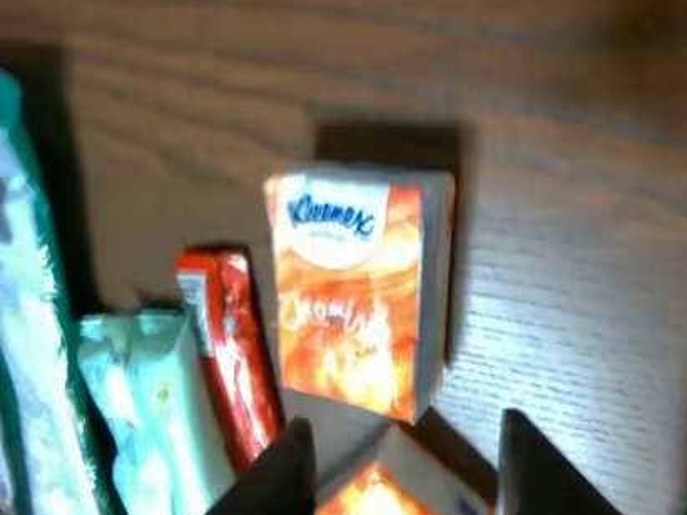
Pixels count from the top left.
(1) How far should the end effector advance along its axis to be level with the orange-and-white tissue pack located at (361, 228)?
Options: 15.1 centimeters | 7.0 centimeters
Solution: 7.0 centimeters
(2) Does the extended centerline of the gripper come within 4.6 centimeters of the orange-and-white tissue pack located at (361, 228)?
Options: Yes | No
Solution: Yes
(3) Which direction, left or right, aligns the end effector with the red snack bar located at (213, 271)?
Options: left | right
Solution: left
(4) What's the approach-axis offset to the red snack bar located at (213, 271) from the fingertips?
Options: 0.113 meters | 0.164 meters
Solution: 0.113 meters
